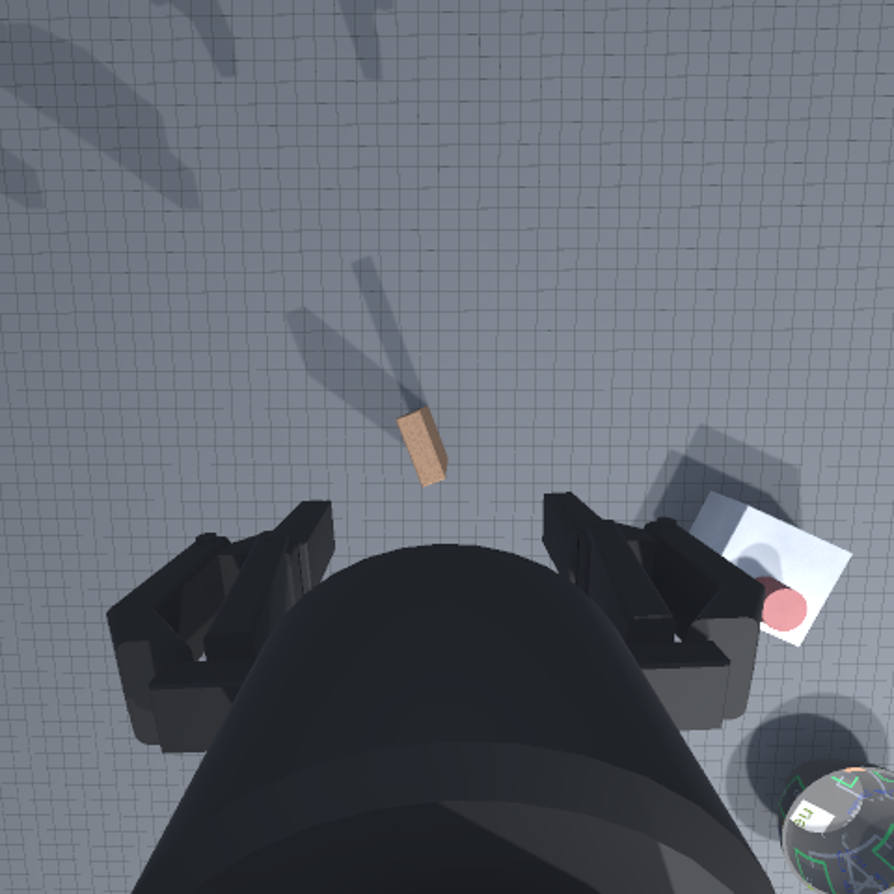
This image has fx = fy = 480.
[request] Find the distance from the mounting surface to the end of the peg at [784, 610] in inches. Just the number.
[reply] 0.8
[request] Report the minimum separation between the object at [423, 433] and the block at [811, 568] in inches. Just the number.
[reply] 6.8
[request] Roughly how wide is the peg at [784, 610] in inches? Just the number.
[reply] 1.0
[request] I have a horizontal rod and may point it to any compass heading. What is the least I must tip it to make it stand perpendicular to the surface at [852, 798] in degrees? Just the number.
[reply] 89
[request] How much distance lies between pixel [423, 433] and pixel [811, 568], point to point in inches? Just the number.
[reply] 9.9
